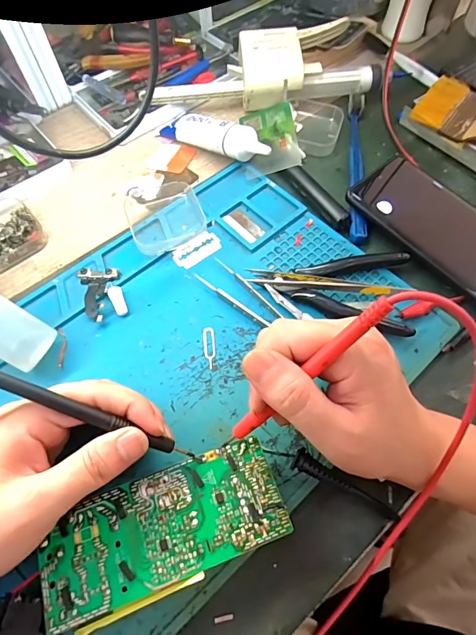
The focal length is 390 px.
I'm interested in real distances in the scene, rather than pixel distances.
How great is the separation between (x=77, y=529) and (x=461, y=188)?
41.0cm

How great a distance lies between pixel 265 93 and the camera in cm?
39.7

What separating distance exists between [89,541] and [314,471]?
13.1cm

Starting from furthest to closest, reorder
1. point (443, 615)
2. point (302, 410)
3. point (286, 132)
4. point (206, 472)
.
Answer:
1. point (443, 615)
2. point (286, 132)
3. point (206, 472)
4. point (302, 410)

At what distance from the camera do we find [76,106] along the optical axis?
43.9cm

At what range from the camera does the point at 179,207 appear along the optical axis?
1.166ft

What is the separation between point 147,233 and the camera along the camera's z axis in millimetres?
342

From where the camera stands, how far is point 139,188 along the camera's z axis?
377 millimetres

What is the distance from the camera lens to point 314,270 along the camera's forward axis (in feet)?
1.07

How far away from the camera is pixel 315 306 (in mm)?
304

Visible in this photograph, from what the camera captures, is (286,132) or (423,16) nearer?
(286,132)

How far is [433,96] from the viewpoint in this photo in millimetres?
380

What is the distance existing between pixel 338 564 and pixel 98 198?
0.35 metres

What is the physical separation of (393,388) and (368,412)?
17 mm

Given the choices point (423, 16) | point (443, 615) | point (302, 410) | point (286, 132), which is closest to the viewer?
point (302, 410)

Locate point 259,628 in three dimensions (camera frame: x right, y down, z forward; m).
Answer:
(0.012, 0.169, 0.214)

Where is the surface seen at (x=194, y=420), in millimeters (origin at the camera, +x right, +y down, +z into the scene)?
(-30, 70, 269)

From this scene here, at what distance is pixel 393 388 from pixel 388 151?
0.967 feet

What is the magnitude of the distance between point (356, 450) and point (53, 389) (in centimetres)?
15.5

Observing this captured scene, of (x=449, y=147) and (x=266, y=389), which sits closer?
(x=266, y=389)

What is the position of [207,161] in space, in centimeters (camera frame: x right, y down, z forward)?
(-3.0, -15.7, 39.6)

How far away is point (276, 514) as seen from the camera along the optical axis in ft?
0.72

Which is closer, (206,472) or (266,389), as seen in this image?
(266,389)
